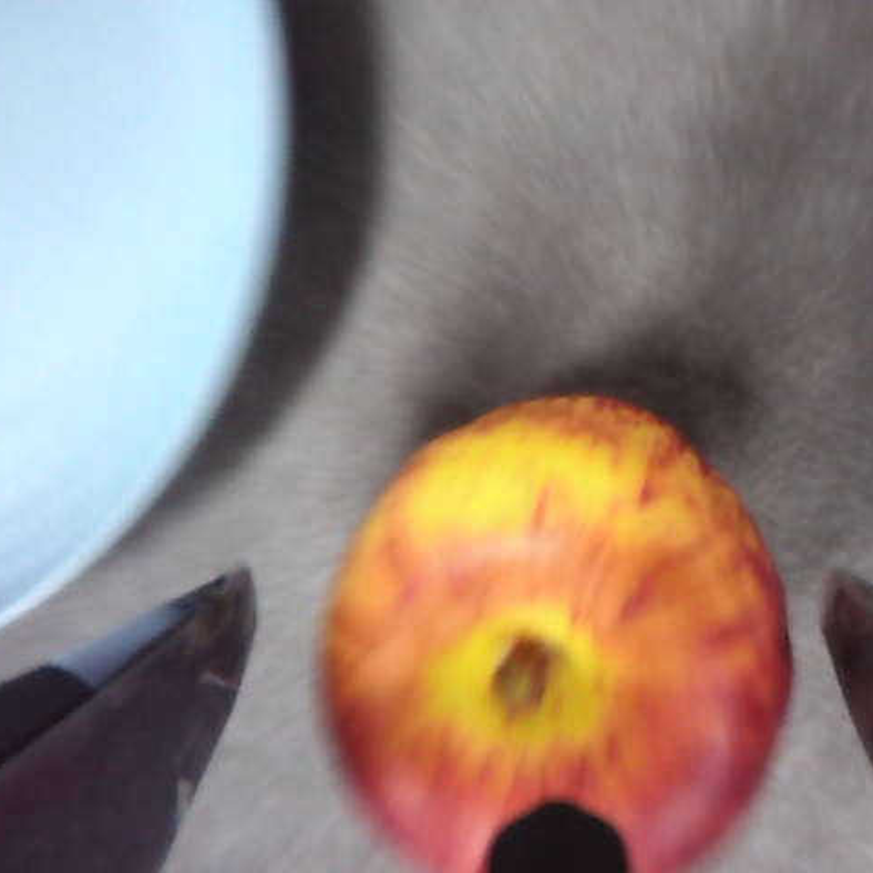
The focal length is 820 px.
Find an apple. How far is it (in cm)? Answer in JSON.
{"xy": [556, 618], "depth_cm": 10.6}
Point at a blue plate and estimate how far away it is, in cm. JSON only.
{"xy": [77, 272], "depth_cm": 17.0}
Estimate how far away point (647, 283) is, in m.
0.17
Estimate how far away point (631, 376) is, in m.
0.17
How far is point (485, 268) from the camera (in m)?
0.17
